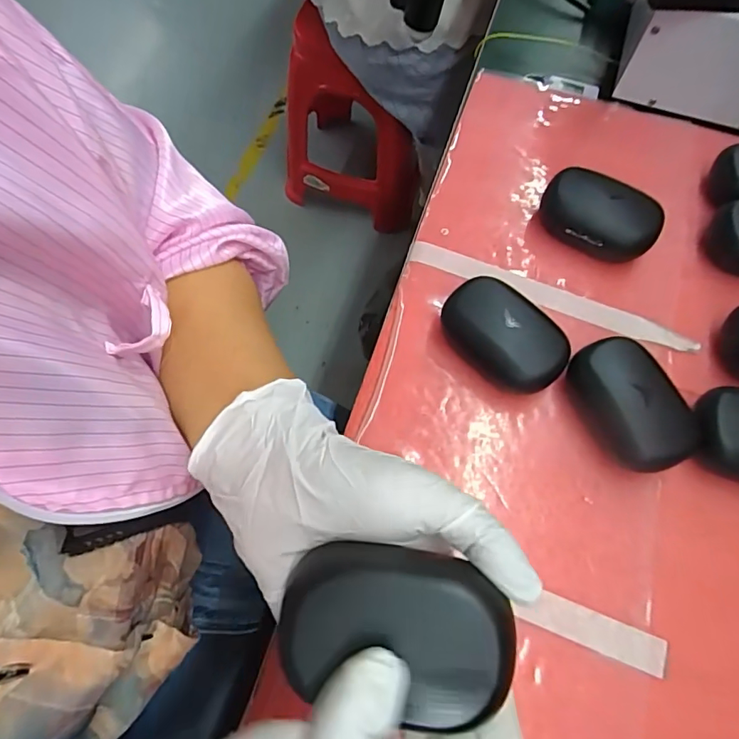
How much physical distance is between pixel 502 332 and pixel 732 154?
0.264 metres

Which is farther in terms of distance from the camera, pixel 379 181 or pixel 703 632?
pixel 379 181

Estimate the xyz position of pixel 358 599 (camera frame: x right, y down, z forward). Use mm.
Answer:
(-4, 82, 174)

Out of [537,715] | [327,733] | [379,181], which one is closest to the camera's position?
[327,733]

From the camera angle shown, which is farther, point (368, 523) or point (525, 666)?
point (525, 666)

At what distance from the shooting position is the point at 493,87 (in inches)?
17.60

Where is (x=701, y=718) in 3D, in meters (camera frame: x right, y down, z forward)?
(0.176, 0.185, 0.260)

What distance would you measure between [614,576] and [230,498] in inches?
8.97

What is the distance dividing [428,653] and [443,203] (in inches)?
12.78

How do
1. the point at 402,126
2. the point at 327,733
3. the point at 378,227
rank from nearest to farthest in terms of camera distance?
the point at 327,733
the point at 402,126
the point at 378,227

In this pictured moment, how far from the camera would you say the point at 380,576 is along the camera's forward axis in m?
0.175

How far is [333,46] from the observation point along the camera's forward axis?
928 millimetres

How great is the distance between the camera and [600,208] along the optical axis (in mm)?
355

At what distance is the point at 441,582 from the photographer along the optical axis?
17.3 centimetres

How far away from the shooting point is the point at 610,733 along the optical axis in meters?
0.258

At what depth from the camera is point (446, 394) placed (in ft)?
1.091

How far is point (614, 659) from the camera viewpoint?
271 millimetres

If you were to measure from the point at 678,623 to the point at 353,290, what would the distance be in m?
1.174

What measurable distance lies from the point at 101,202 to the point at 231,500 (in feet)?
0.415

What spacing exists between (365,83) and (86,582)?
1.012 metres

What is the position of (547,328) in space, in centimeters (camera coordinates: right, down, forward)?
(11.5, -2.7, 31.8)

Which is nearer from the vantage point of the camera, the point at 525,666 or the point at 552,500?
the point at 525,666

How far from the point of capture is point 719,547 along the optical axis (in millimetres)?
296
